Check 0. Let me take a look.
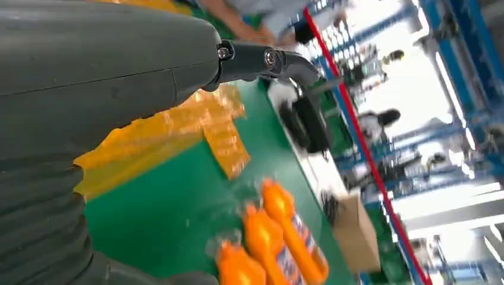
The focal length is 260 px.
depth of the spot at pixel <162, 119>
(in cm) The depth is 41.8 centimeters.
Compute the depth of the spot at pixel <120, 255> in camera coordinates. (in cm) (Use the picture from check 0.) Depth: 28.7 centimeters.
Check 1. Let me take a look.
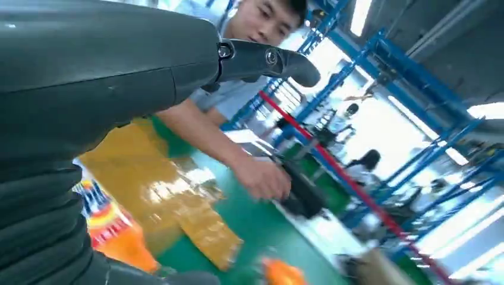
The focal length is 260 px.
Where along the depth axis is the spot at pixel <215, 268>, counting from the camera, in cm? Depth: 44.6 centimeters.
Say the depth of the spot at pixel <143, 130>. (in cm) Depth: 63.1 centimeters.
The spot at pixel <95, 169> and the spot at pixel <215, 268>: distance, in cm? Just about 26.9 centimeters.
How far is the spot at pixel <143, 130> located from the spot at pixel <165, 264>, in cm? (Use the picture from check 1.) Approximately 35.8 centimeters.
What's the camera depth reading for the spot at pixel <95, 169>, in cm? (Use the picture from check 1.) Estimated at 42.9 centimeters.
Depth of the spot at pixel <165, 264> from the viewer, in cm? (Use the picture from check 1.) It's roughly 38.3 centimeters from the lens.
